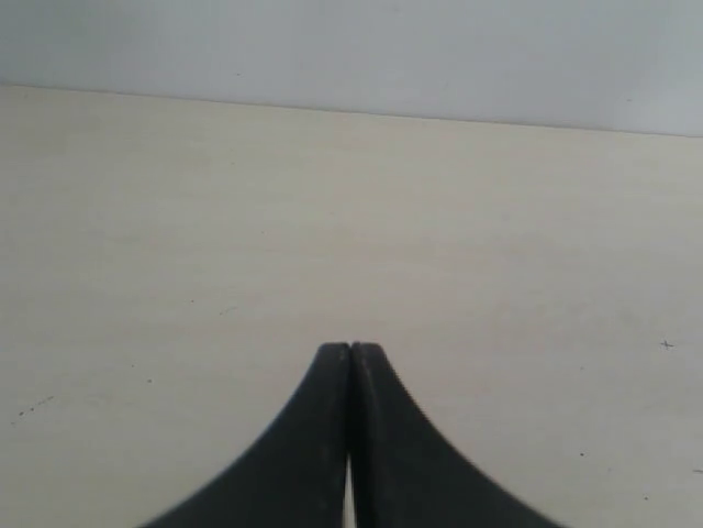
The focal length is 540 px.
How distant is the surface at 453,215 from the surface at 411,136? I need it in millimeters.
161 mm
Tell me the distance between the surface at 20,32 and the surface at 259,267. I need it in millimeters.
393 mm
How far off is the surface at 465,210 from the surface at 259,493? I need it in millimeters.
467 mm
Determine whether the surface at 49,408 is positioned farther from the camera than the surface at 453,215. Write 1 for yes and 0 for no.
0
Say the depth of the surface at 20,32. I need it in millimeters.
565 mm
